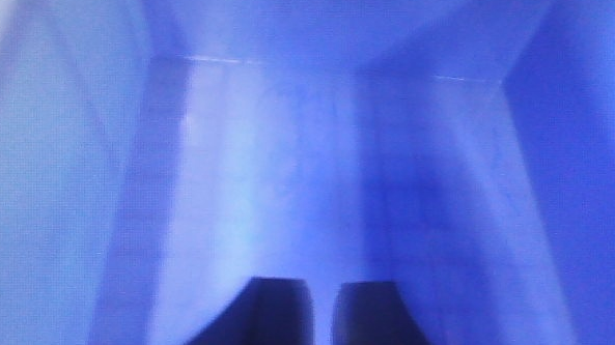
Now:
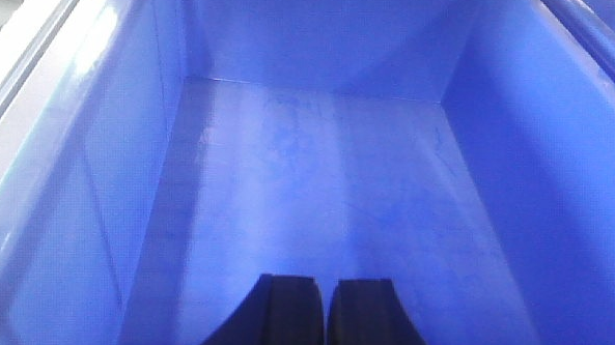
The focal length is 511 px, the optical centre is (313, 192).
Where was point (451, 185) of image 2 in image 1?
[512, 229]
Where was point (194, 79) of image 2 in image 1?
[164, 62]
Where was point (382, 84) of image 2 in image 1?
[422, 61]
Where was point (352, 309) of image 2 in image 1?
on the gripper
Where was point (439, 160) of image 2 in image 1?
[496, 183]
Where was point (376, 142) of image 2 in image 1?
[411, 157]
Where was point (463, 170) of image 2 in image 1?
[528, 200]
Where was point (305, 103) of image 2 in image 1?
[315, 93]
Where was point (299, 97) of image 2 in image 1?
[307, 85]
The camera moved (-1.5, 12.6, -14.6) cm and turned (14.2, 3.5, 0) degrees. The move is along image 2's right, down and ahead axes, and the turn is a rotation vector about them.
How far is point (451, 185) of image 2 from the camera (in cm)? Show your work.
Match in image 1: (512, 229)
Lens distortion: small
Without the rotation = (512, 229) rotated by (-14.2, -3.5, 0) degrees = (486, 359)
Shift in y = 359 - 185 = 174 px
Pixels from centre = 359 - 192 = 167 px
Depth = (focal length · move down - pixels from centre · move ahead) / shift = (511 · 12.6 - 167 · (-14.6)) / 174 = (6438.6 - (-2438.2)) / 174 = 8876.8 / 174 = 51.0 cm
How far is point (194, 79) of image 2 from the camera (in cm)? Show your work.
Match in image 1: (164, 62)
Lens distortion: small
Without the rotation = (164, 62) rotated by (-14.2, -3.5, 0) degrees = (135, 190)
Shift in y = 190 - 79 = 111 px
Pixels from centre = 190 - 192 = -2 px
Depth = (focal length · move down - pixels from centre · move ahead) / shift = (511 · 12.6 - (-2) · (-14.6)) / 111 = (6438.6 - 29.2) / 111 = 6409.4 / 111 = 57.7 cm
